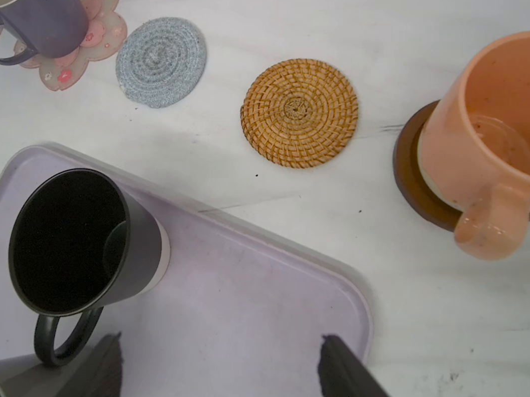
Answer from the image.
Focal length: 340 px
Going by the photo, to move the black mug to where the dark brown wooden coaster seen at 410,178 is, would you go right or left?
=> right
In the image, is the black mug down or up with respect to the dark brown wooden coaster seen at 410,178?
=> down
